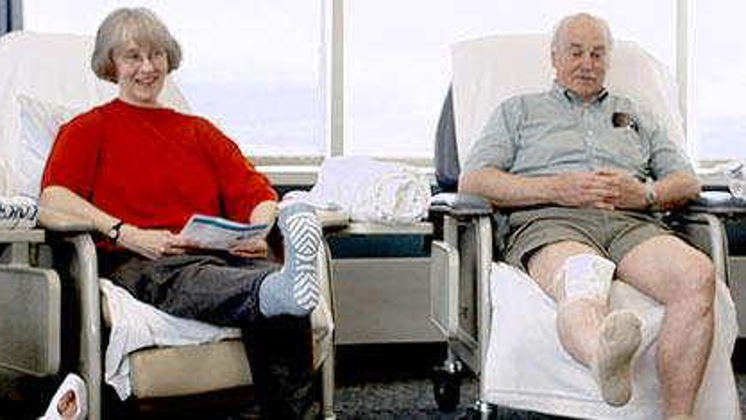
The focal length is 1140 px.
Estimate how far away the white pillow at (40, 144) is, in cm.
238.9
